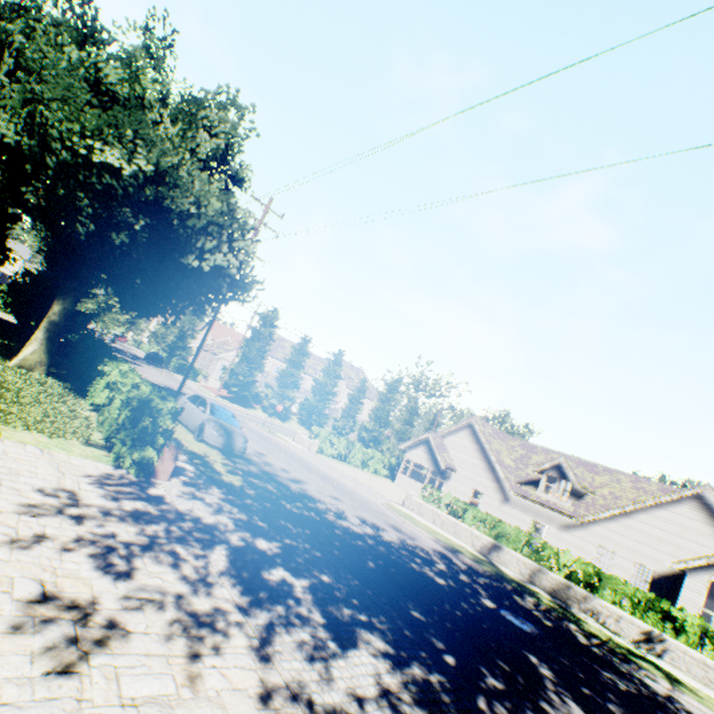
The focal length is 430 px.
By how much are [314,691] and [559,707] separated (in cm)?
515

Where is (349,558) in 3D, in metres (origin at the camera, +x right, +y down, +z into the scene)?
(-0.20, 4.98, 10.39)

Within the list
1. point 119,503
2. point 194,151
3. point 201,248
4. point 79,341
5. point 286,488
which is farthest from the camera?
point 79,341

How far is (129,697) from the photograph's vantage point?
363cm

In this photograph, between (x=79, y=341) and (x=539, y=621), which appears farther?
(x=79, y=341)

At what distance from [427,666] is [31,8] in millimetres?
19173

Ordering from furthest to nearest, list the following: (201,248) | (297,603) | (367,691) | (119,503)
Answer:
1. (201,248)
2. (119,503)
3. (297,603)
4. (367,691)

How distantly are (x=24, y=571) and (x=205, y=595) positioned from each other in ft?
7.33

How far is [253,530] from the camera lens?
361 inches

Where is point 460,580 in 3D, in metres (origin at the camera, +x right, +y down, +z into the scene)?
(3.18, 6.96, 13.18)

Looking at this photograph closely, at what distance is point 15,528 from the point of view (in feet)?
17.6

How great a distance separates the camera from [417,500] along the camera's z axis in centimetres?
2369

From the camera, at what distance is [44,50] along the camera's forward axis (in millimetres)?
12937

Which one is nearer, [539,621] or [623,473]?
[539,621]

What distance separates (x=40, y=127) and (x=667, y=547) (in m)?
31.9

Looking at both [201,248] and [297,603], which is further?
[201,248]

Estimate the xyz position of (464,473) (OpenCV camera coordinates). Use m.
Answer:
(8.42, 9.31, 33.88)

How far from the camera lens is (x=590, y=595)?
54.0ft

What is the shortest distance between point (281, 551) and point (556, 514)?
81.9ft

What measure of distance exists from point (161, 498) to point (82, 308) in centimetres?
6780

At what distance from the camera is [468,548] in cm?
1937

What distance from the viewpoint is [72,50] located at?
12.6 metres

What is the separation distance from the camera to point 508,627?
34.8ft
